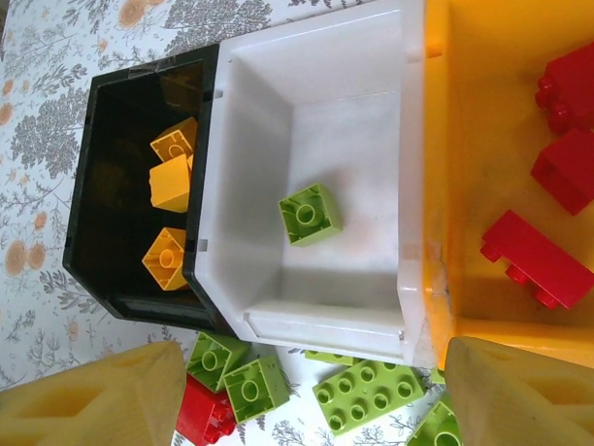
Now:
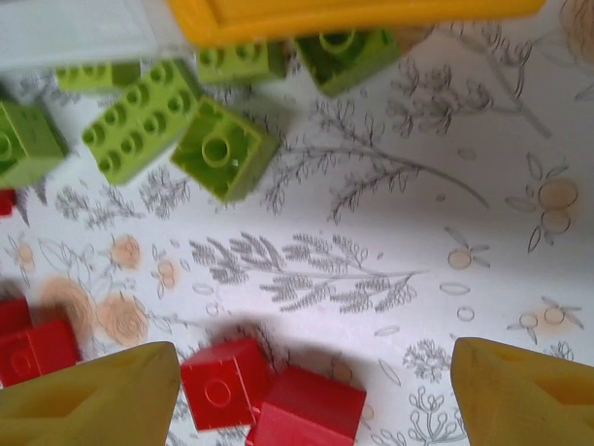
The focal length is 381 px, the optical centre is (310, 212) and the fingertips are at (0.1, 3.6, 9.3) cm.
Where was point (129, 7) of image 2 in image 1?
[402, 344]
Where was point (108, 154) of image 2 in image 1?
[337, 412]
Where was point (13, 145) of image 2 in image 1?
[259, 390]
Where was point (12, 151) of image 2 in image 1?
[258, 395]
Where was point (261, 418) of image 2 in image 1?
out of view
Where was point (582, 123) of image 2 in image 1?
out of view
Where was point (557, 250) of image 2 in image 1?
out of view
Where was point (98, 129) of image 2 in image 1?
[331, 391]
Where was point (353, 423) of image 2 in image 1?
out of view
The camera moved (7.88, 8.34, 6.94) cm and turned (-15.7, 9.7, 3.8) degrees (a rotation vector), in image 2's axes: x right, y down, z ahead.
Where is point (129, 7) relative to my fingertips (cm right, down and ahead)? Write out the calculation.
In image 1: (402, 344)
Lens distortion: small
Without the rotation = (402, 344) rotated by (15.7, -9.7, -3.8) degrees = (337, 229)
Shift in y = 229 − 7 = 222 px
Pixels from centre = 229 − 212 = 17 px
Depth = (focal length × move down − pixels from centre × move ahead) ÷ shift = (381 × 8.34 − 17 × 6.94) ÷ 222 = (3177.54 − 117.98) ÷ 222 = 3059.56 ÷ 222 = 13.8 cm
Right of the camera ≈ -6.7 cm
Down from the camera ≈ -7.5 cm
Offset = (right, down, depth) − fingertips = (-6.7, -7.5, 13.8) − (0.1, 3.6, 9.3) = (-6.8, -11.1, 4.5) cm
Between the fingers? no
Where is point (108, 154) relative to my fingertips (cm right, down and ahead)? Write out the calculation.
In image 1: (337, 412)
Lens distortion: small
Without the rotation = (337, 412) rotated by (15.7, -9.7, -3.8) degrees = (281, 293)
Shift in x = 281 − 108 = 173 px
Pixels from centre = 281 − 310 = -29 px
Depth = (focal length × move right − pixels from centre × move ahead) ÷ shift = (381 × 7.88 − (-29) × 6.94) ÷ 173 = (3002.28 − (-201.26)) ÷ 173 = 3203.54 ÷ 173 = 18.5 cm
Right of the camera = (x − centre x) × depth ÷ focal length = (108 − 310) × 18.5 ÷ 381 = -9.8 cm
Down from the camera = (y − centre y) × depth ÷ focal length = (154 − 212) × 18.5 ÷ 381 = -2.8 cm
Offset = (right, down, depth) − fingertips = (-9.8, -2.8, 18.5) − (0.1, 3.6, 9.3) = (-9.9, -6.4, 9.2) cm
Between the fingers? no
